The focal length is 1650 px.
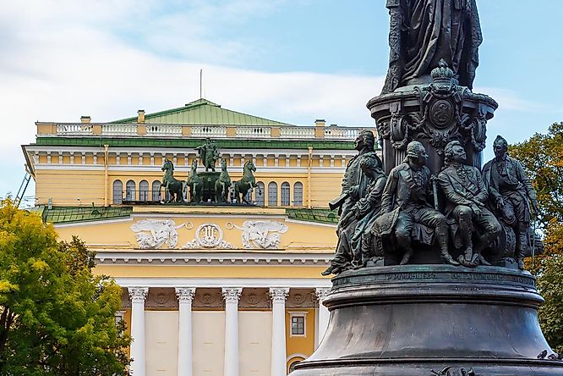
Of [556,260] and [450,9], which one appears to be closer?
[450,9]

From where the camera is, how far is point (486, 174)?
2102cm

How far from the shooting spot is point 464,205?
799 inches

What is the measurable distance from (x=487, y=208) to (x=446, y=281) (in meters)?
1.21

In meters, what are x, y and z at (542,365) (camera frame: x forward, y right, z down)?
(19.58, 3.11, 2.12)

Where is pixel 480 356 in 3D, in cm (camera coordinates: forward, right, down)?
(1940, 235, 199)

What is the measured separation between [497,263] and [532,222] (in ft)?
4.62

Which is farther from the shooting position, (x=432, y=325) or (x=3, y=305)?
(x=3, y=305)

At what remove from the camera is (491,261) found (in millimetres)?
20601

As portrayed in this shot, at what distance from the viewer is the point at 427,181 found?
67.7 ft

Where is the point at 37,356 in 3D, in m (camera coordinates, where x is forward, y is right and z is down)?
(56.31, -8.23, 5.68)

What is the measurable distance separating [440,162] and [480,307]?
2044mm

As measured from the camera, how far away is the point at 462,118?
21135 millimetres

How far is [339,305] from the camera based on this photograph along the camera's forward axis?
20790 mm

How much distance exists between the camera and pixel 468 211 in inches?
796

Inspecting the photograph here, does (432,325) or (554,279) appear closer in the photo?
(432,325)

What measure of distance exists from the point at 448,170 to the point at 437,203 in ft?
1.48

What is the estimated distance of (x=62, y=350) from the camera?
5673 centimetres

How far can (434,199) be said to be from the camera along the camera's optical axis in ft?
67.4

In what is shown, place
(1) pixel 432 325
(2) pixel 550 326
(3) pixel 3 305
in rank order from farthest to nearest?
(3) pixel 3 305 > (2) pixel 550 326 > (1) pixel 432 325

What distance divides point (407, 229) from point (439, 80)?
2221 millimetres

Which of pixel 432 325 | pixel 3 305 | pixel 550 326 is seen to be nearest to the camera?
pixel 432 325

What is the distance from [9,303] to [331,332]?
3568 centimetres
